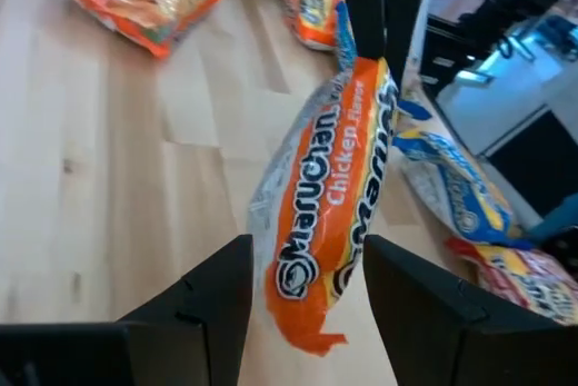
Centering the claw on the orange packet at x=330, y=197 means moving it 7 mm right and 14 mm up.
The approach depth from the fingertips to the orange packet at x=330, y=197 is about 11 mm.
